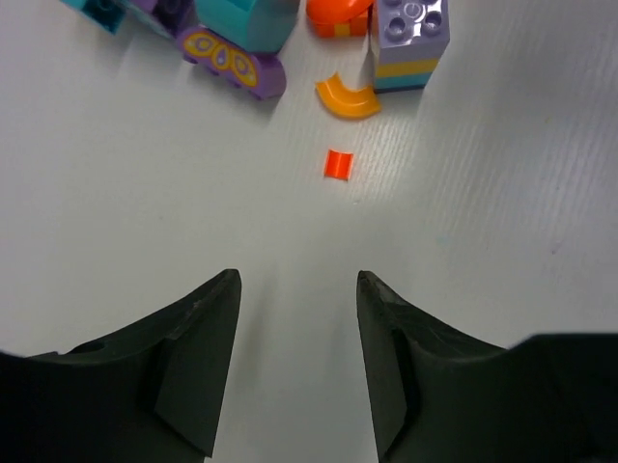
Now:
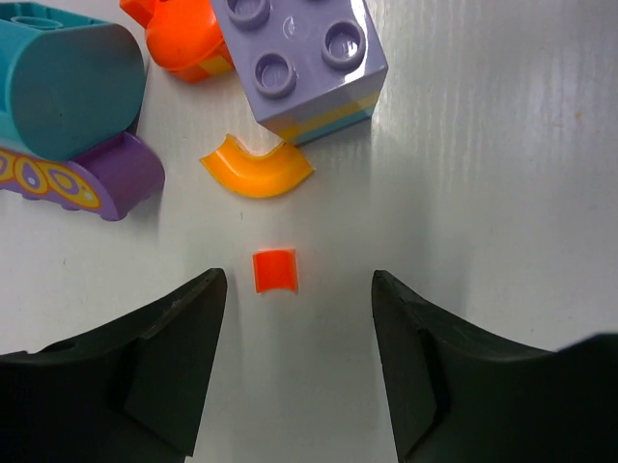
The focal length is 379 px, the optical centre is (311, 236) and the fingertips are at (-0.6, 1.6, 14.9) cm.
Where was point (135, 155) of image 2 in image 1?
[277, 69]
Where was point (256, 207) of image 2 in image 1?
[337, 123]
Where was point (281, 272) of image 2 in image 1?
[341, 168]
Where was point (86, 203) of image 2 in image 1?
[247, 82]
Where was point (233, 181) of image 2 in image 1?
[329, 101]
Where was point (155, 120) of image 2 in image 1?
[291, 54]
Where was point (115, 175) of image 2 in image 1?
[266, 74]
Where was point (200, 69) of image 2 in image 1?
[332, 29]
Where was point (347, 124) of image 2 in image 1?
[410, 86]
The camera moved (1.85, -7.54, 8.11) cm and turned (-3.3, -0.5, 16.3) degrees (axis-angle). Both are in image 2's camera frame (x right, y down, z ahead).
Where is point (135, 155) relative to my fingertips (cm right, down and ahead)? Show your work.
In image 1: (277, 69)
Lens distortion: small
Corrected for the turn = (277, 69) rotated by (3.3, 0.5, -16.3) degrees = (230, 59)
Shift in y = 59 − 155 = -96 px
Pixels from centre = 59 − 236 = -177 px
Depth = (focal length × move down − pixels from centre × move ahead) ÷ shift = (379 × (-7.54) − (-177) × 8.11) ÷ (-96) = (-2857.66 − (-1435.47)) ÷ (-96) = -1422.19 ÷ (-96) = 14.8 cm
Right of the camera = (x − centre x) × depth ÷ focal length = (135 − 311) × 14.8 ÷ 379 = -6.9 cm
Down from the camera = (y − centre y) × depth ÷ focal length = (155 − 236) × 14.8 ÷ 379 = -3.2 cm
From the fingertips = (right, down, depth) − fingertips = (-6.9, -3.2, 14.8) − (-0.6, 1.6, 14.9) = (-6.3, -4.8, -0.1) cm
Between the fingers? no
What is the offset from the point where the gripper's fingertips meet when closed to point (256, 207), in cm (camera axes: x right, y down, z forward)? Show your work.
In image 1: (337, 123)
Lens distortion: small
Corrected for the turn = (337, 123) rotated by (3.3, 0.5, -16.3) degrees = (304, 96)
Shift in y = 96 − 207 = -111 px
Pixels from centre = 96 − 236 = -140 px
Depth = (focal length × move down − pixels from centre × move ahead) ÷ shift = (379 × (-7.54) − (-140) × 8.11) ÷ (-111) = (-2857.66 − (-1135.4)) ÷ (-111) = -1722.26 ÷ (-111) = 15.5 cm
Right of the camera = (x − centre x) × depth ÷ focal length = (256 − 311) × 15.5 ÷ 379 = -2.2 cm
Down from the camera = (y − centre y) × depth ÷ focal length = (207 − 236) × 15.5 ÷ 379 = -1.2 cm
From the fingertips = (right, down, depth) − fingertips = (-2.2, -1.2, 15.5) − (-0.6, 1.6, 14.9) = (-1.6, -2.8, 0.6) cm
Between the fingers? no
